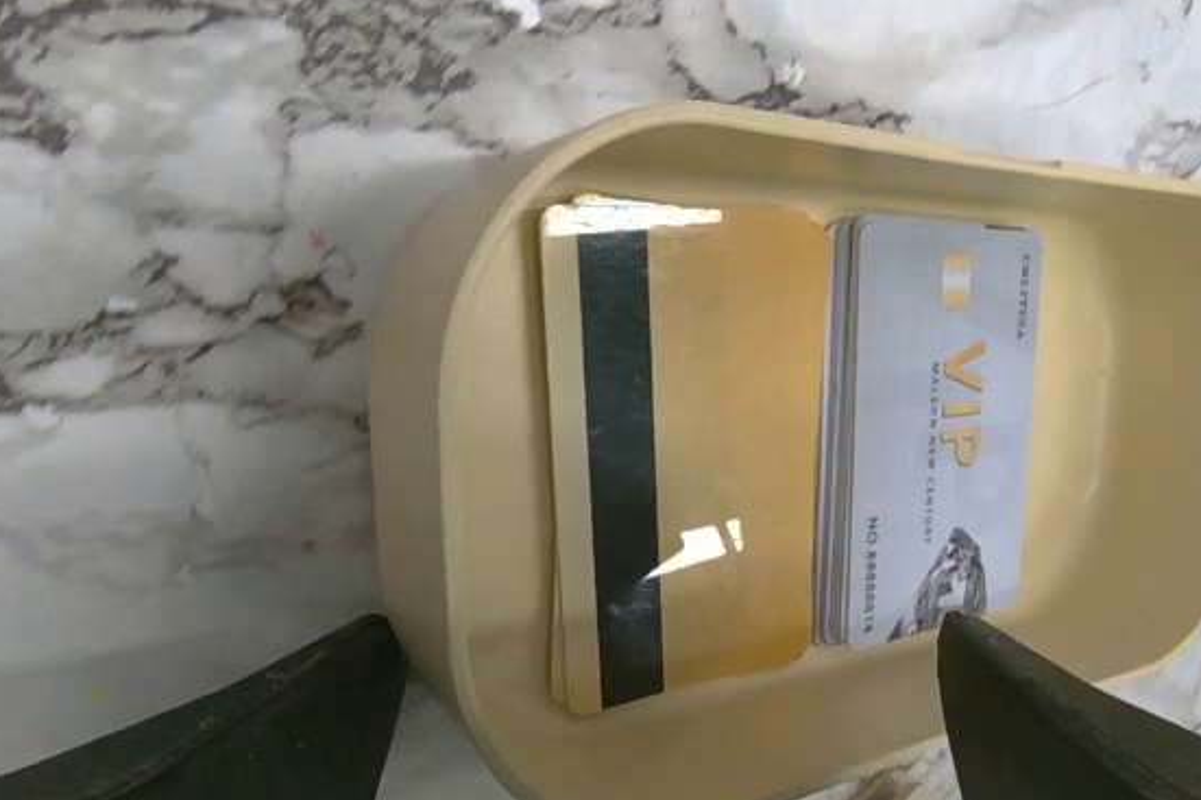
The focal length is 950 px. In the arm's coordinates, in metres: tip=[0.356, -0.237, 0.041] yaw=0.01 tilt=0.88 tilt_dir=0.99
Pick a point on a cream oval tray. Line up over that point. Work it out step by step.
Cream oval tray: pixel (652, 770)
Where the gripper would land: (619, 612)
Error right in the picture ≈ 0.002 m
Error up in the picture ≈ -0.026 m
Picture right, in the arm's axes = (cos(yaw), sin(yaw)) = (cos(0.01), sin(0.01)) = (1.000, 0.010)
Picture up, in the arm's axes = (-sin(yaw), cos(yaw)) = (-0.010, 1.000)
Move = error right × picture right + error up × picture up = 0.002 × (1.000, 0.010) + (-0.026) × (-0.010, 1.000) = (0.002, -0.026) m
New position = tip + move = (0.356, -0.237) + (0.002, -0.026) = (0.358, -0.263) m
Distance to move = √(0.002² + (-0.026)²) = 0.026 m
Already lined up (within 0.02 m)? 0.026 ≥ 0.02, so no
